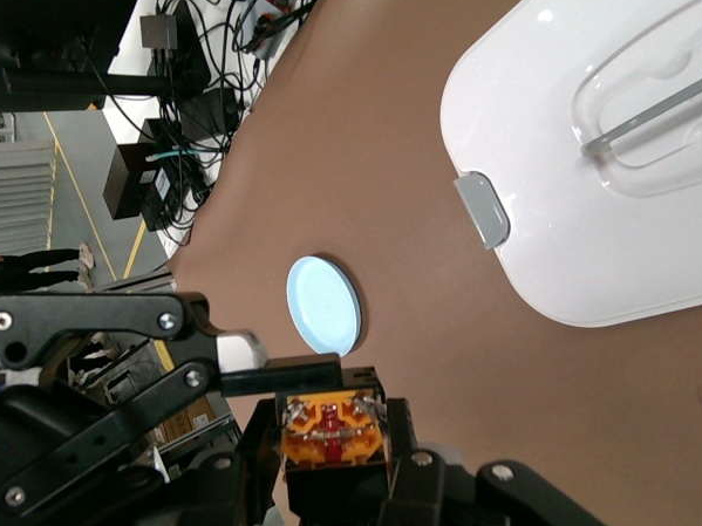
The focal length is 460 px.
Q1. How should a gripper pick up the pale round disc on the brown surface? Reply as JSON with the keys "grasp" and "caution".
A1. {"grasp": "pinch it by its rim", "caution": "close gently so it doesn't slip or tip"}

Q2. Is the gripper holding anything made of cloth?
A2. No, it isn't.

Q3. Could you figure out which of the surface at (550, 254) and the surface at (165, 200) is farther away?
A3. the surface at (165, 200)

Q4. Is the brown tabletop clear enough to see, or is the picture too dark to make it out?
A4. It's clear enough to see.

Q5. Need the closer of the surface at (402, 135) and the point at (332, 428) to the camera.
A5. the point at (332, 428)

